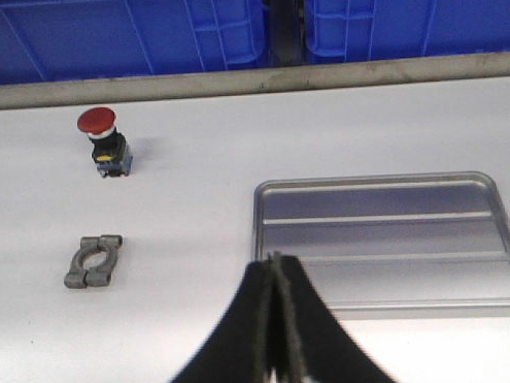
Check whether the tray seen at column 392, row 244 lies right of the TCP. yes
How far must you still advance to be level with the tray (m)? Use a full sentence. The tray lies ahead of the gripper tips, along the gripper axis, by 0.311 m.
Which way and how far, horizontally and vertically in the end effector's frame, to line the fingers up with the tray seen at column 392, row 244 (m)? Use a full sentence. To line the gripper up with the tray seen at column 392, row 244 in its own frame, it should move 0.111 m to the right and 0.165 m down.
